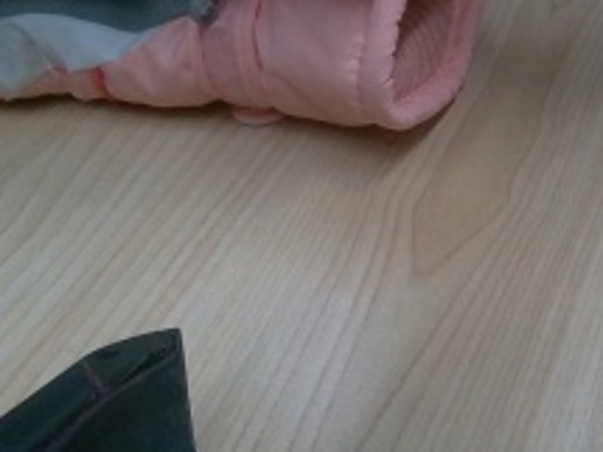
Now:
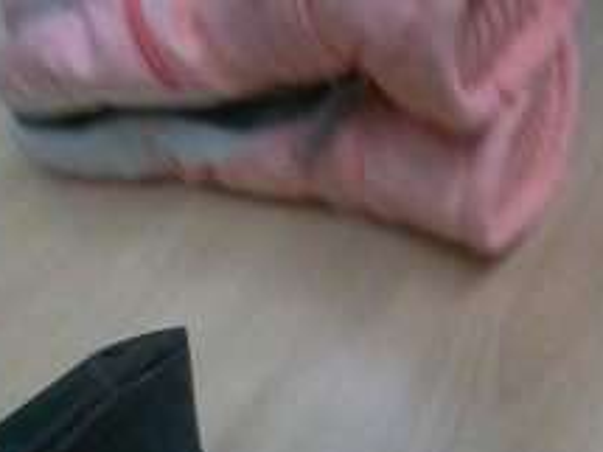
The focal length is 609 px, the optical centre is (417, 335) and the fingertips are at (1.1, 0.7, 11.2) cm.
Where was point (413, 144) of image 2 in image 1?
[307, 9]
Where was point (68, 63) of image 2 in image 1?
out of view
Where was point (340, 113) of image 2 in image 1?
out of view
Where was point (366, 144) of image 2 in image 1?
[260, 17]
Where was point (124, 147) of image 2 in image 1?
[3, 54]
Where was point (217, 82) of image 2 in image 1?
out of view
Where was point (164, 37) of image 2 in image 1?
out of view
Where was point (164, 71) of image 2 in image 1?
out of view
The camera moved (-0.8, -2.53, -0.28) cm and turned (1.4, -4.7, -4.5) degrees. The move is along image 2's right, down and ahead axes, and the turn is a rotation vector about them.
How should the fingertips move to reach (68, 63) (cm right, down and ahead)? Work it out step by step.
Same point in image 1: out of view, so can't triangulate
Depth ≈ 17.9 cm
Right of the camera ≈ -10.4 cm
Down from the camera ≈ -8.1 cm
Offset = (right, down, depth) - fingertips = (-10.4, -8.1, 17.9) - (1.1, 0.7, 11.2) = (-11.5, -8.8, 6.7) cm
Between the fingers? no
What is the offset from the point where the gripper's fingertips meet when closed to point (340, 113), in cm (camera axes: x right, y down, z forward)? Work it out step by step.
Same point in image 1: out of view, so can't triangulate
Depth ≈ 16.8 cm
Right of the camera = (x - centre x) × depth / focal length = (340 - 417) × 16.8 / 609 = -2.1 cm
Down from the camera = (y - centre y) × depth / focal length = (113 - 335) × 16.8 / 609 = -6.1 cm
Offset = (right, down, depth) - fingertips = (-2.1, -6.1, 16.8) - (1.1, 0.7, 11.2) = (-3.2, -6.8, 5.6) cm
Between the fingers? no
